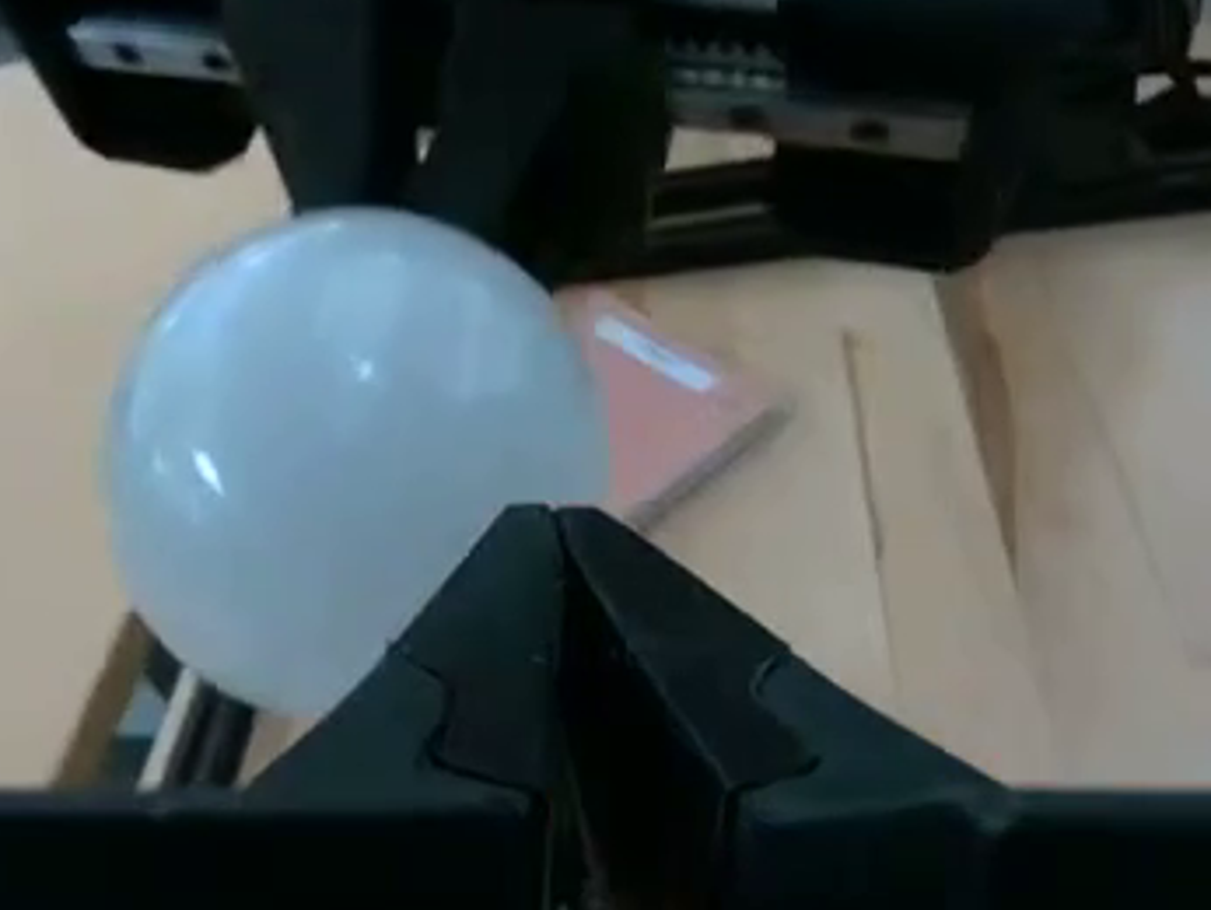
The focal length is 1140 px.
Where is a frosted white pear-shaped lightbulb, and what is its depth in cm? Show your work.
Location: (358, 400)
Opposite edges: (130, 589), (533, 280)
Span in the image = sqrt((533 - 130)**2 + (589 - 280)**2) = 508 px
True span ~ 5.9 cm
Distance from the camera = focal length * true span / span in the image = 1140 * 5.9 / 508 = 13.2 cm
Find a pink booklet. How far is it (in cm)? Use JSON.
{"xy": [694, 411], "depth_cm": 50.1}
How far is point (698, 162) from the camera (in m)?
0.65
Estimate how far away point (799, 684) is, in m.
0.07
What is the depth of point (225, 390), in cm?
12.3
